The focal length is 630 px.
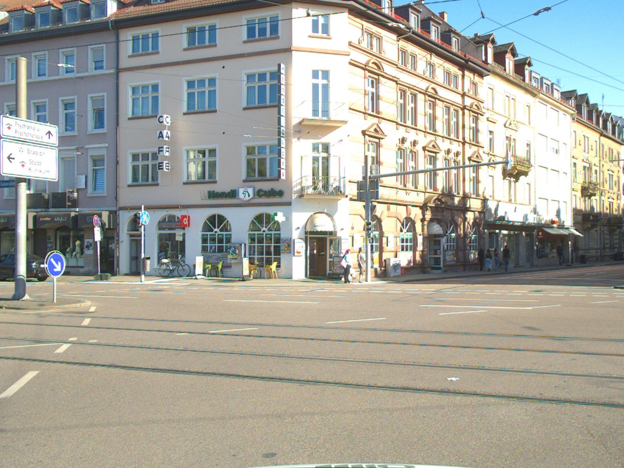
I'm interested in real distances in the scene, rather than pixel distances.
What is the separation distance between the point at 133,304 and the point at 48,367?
8.71 meters

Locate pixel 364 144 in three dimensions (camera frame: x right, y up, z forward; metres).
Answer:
(3.01, 4.83, 35.67)

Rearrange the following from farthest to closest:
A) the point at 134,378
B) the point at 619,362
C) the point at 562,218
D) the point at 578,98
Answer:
the point at 578,98 → the point at 562,218 → the point at 619,362 → the point at 134,378

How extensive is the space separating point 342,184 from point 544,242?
131 feet

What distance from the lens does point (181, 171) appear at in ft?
119

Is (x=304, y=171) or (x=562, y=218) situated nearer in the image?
(x=304, y=171)

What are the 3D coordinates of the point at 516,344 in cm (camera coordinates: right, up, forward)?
(306, -157, 931)

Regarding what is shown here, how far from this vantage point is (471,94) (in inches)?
1833

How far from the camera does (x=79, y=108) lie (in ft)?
128

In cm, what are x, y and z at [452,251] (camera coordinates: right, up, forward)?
(1020, -120, 4522)

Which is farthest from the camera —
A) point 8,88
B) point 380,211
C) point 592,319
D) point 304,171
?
point 8,88

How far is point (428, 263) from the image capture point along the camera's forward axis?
41.1m

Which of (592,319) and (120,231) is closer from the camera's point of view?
(592,319)

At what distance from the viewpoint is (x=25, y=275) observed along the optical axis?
3365 cm

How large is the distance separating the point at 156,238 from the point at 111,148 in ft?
19.9

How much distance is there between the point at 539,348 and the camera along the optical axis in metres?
8.99

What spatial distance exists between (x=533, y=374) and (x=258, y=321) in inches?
255

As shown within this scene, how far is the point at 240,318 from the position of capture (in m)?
13.2

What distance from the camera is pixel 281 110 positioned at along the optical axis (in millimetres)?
33141

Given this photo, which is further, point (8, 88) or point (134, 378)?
point (8, 88)

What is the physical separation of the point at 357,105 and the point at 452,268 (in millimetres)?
14983

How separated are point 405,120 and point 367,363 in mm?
33312

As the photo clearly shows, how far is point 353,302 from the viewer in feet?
56.2
